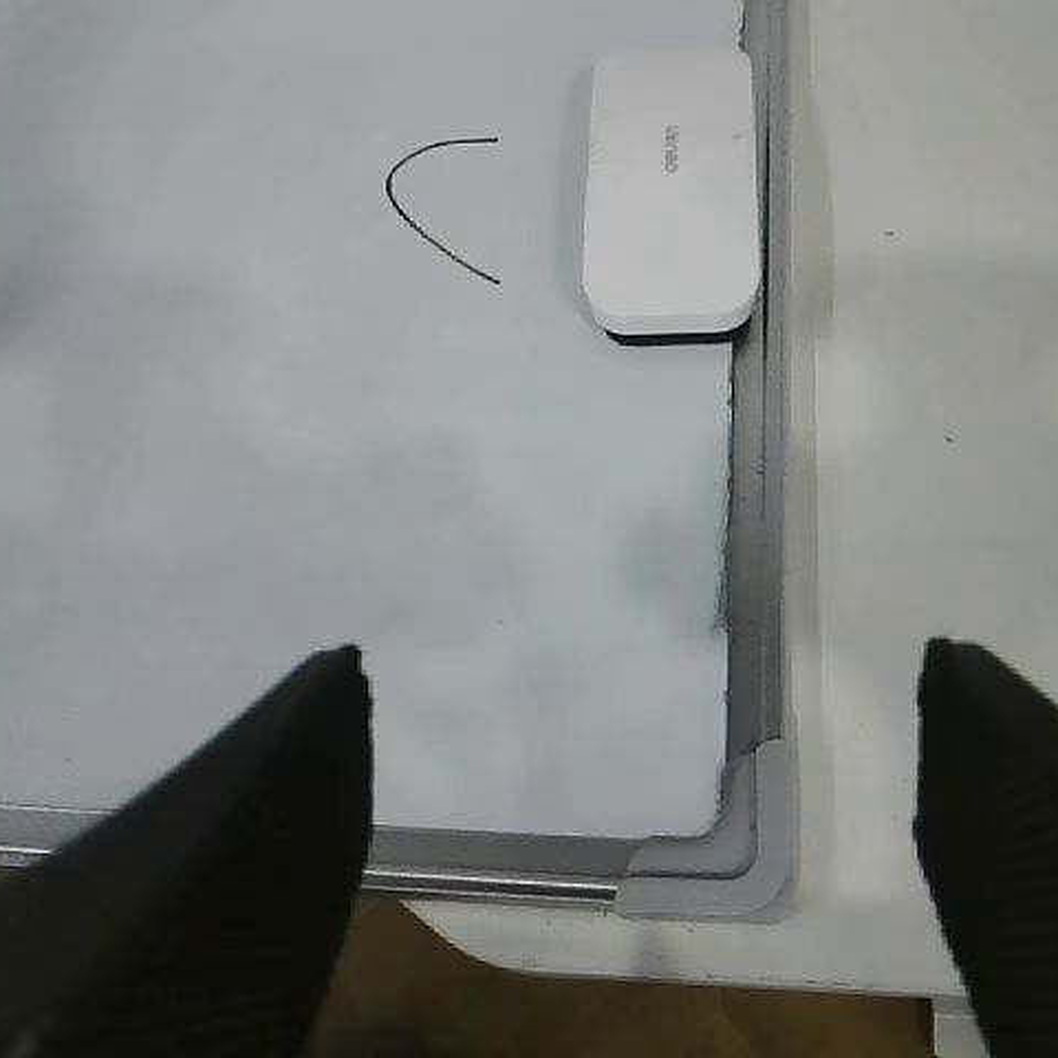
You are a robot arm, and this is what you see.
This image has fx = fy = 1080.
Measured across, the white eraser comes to 0.063 metres.
